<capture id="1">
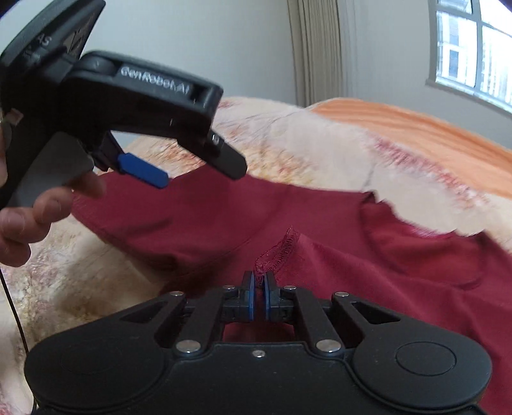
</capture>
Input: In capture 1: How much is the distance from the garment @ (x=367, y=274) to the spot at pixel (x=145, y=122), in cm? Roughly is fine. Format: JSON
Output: {"estimate_cm": 17}
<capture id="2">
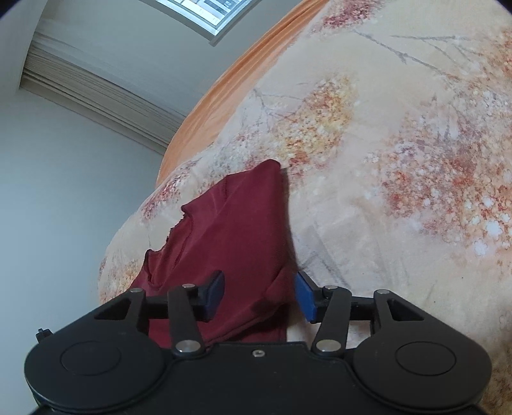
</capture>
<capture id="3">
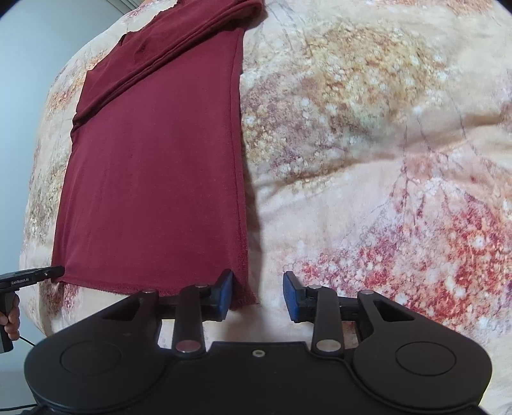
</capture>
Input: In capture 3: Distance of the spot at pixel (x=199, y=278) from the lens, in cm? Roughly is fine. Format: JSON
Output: {"estimate_cm": 18}
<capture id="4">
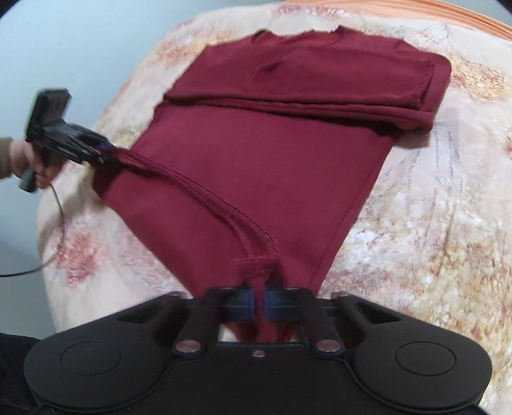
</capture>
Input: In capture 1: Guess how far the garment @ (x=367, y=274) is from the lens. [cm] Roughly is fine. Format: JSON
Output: {"estimate_cm": 15}
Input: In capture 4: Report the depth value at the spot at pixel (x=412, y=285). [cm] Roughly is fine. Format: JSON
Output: {"estimate_cm": 14}
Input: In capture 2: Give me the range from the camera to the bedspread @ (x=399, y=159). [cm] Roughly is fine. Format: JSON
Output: {"estimate_cm": 16}
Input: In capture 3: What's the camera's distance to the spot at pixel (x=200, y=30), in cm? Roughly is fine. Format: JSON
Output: {"estimate_cm": 24}
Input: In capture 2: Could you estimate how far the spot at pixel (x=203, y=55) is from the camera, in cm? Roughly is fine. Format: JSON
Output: {"estimate_cm": 180}
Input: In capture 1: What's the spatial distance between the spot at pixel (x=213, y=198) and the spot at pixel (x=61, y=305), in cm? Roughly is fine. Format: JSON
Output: {"estimate_cm": 24}
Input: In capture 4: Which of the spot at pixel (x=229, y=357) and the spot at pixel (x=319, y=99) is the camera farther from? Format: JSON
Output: {"estimate": "spot at pixel (x=319, y=99)"}
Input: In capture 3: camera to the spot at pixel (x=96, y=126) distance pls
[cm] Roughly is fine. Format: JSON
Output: {"estimate_cm": 33}
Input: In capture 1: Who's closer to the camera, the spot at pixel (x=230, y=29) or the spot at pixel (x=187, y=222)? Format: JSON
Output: {"estimate": "spot at pixel (x=187, y=222)"}
